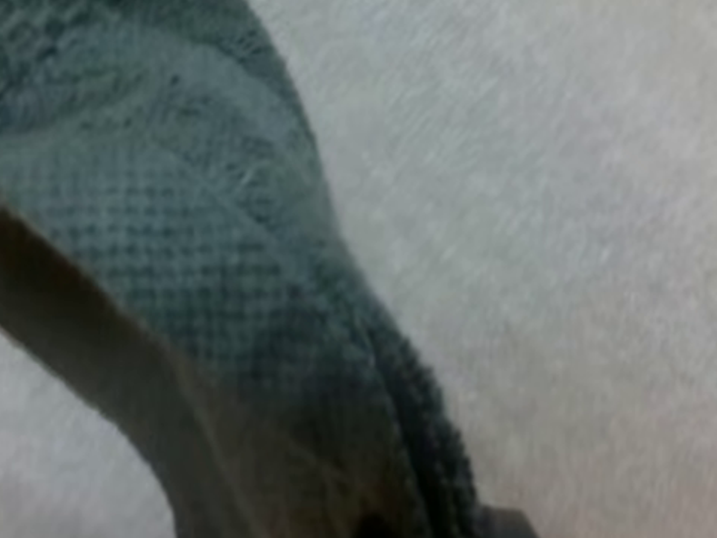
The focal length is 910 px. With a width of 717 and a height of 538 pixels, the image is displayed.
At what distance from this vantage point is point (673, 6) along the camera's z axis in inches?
18.92

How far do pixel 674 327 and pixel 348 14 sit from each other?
0.725ft

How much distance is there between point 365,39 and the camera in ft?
1.442

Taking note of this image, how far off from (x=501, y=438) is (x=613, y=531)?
68 millimetres

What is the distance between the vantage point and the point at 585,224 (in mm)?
444

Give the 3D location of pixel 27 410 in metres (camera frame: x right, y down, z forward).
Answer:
(-0.134, 0.058, 0.376)

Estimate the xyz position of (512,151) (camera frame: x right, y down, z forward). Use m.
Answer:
(0.075, -0.058, 0.444)

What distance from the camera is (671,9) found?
480 millimetres

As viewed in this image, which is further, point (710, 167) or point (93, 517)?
point (710, 167)

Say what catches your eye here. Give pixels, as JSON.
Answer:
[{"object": "towel", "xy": [191, 283]}]

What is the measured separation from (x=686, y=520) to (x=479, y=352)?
0.128 metres

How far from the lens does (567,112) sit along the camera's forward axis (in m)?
0.455

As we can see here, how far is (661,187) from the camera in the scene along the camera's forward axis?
45.8 cm

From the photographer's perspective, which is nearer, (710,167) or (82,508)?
(82,508)

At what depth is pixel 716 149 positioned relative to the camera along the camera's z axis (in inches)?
18.45

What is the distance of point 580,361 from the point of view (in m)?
0.430

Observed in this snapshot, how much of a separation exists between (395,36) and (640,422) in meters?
0.220
